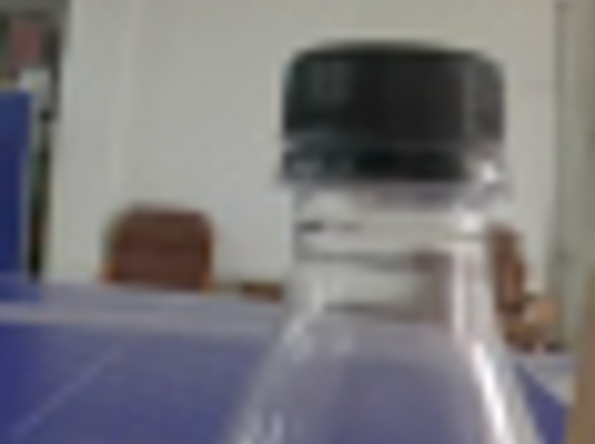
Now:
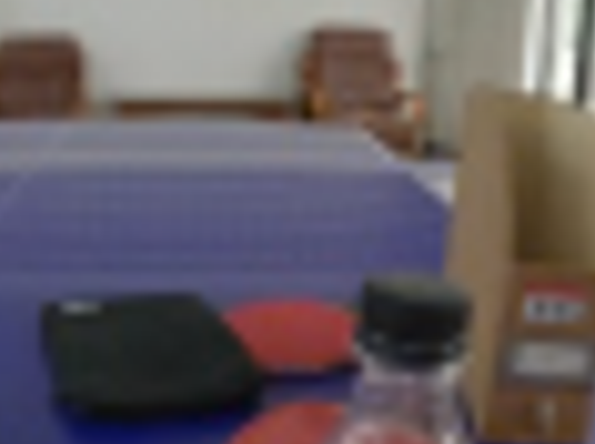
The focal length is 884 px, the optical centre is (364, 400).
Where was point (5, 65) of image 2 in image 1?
[134, 235]
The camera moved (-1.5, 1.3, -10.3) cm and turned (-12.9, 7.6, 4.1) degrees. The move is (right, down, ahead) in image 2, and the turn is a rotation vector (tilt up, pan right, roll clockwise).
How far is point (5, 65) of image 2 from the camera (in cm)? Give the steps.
In image 1: (134, 235)
Lens distortion: too large to triangulate
Depth ≈ 505.7 cm
